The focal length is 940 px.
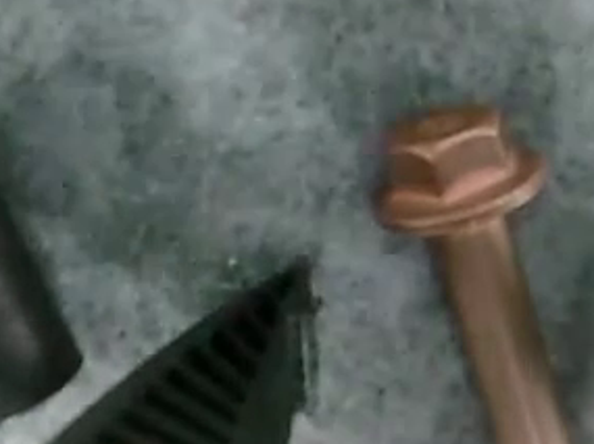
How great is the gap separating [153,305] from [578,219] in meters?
0.05

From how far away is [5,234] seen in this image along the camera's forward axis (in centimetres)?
9.8

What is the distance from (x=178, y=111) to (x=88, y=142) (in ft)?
0.03

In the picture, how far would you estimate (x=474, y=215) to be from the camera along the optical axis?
10.2 cm

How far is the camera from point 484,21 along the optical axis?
4.03 inches

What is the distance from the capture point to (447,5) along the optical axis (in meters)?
0.10

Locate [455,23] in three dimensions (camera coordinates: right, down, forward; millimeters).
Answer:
(18, -22, 102)

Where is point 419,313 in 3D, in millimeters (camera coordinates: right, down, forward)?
(15, 11, 113)

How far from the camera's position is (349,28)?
0.334ft

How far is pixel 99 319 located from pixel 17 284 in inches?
0.52

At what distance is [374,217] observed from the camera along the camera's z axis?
10.9 cm

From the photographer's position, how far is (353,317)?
113mm

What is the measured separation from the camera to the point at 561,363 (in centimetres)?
11.6

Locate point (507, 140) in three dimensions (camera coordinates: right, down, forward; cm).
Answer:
(2.3, -0.9, 10.2)

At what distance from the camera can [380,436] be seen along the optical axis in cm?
11.8

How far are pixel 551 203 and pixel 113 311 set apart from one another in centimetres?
5.2

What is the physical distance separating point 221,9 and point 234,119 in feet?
0.04
